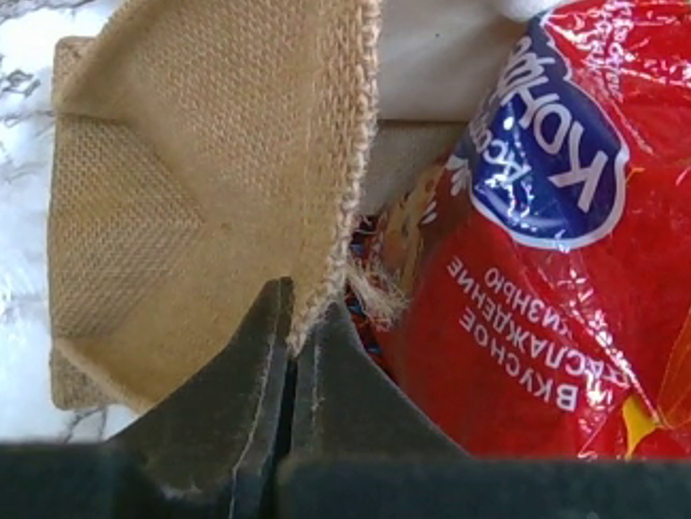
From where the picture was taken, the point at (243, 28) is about 5.8 inches away.
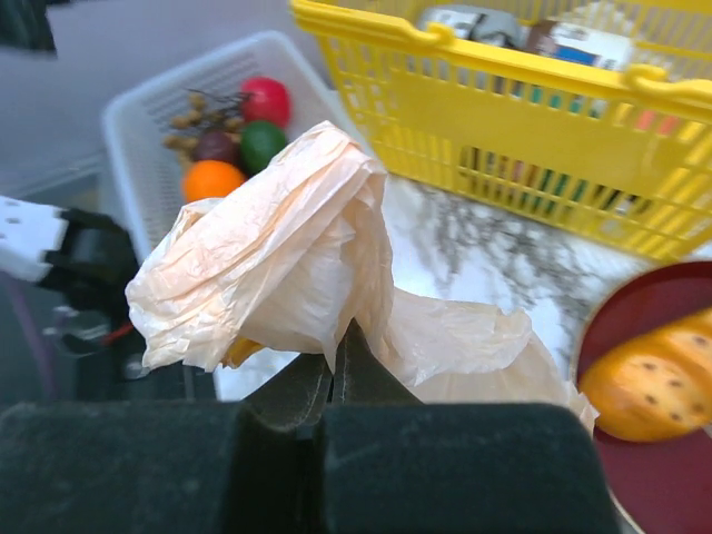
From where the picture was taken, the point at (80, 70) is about 22.7 inches away.
